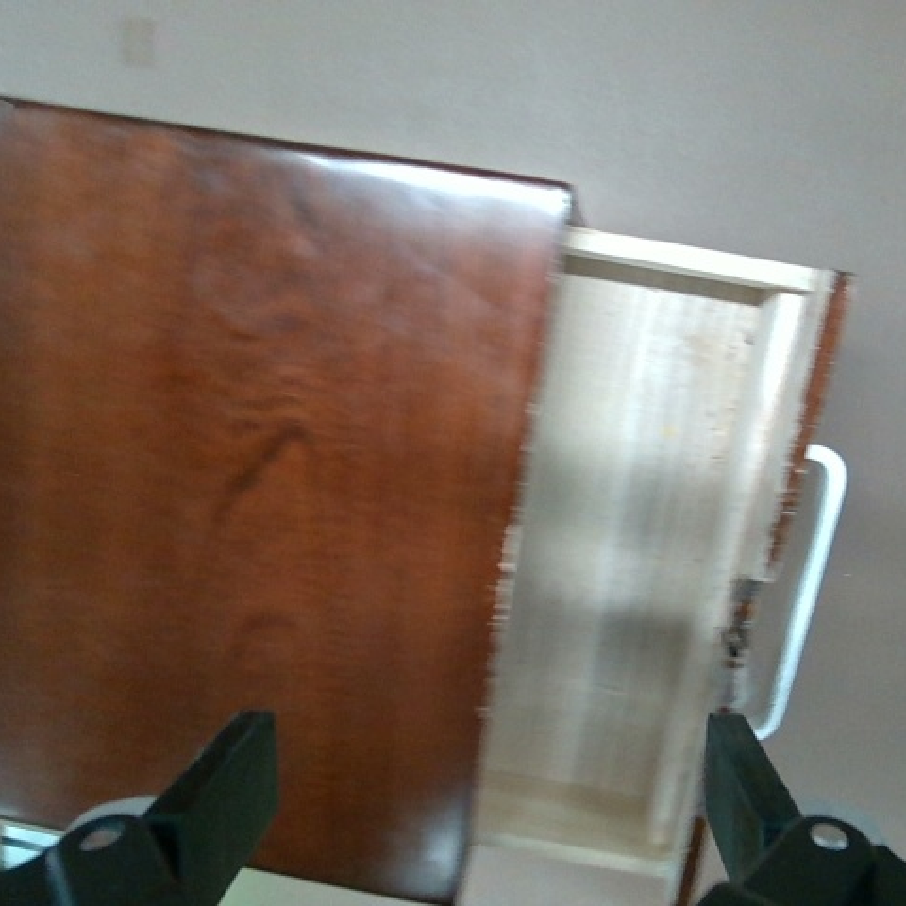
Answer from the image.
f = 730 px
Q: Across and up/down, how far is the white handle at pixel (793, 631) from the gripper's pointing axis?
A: right: 14.3 centimeters, then down: 4.5 centimeters
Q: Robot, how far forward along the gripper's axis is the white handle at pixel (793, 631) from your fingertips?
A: 21.2 centimeters
